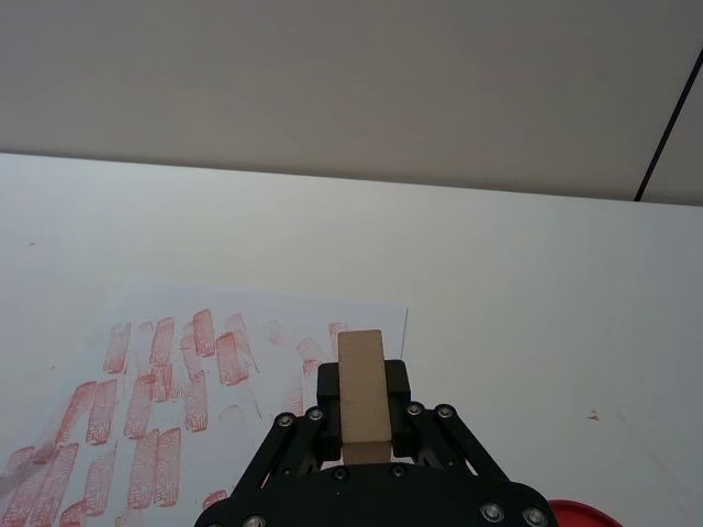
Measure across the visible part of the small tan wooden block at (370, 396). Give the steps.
Actual size ≈ 1.8 cm
Endpoints: (338, 398), (389, 395)
Size in the image = √((389 - 338)² + (398 - 395)²) = 51 px
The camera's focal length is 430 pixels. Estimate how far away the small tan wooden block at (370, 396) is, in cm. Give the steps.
Distance from the camera = focal length × actual size / size in the image = 430 × 1.8 / 51 = 15.2 cm
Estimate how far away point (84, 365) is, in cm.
27.3
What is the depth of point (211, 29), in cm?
33.6
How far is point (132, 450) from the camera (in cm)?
23.4
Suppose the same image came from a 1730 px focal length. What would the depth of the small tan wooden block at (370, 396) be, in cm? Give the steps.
Distance from the camera = focal length × actual size / size in the image = 1730 × 1.8 / 51 = 61.1 cm
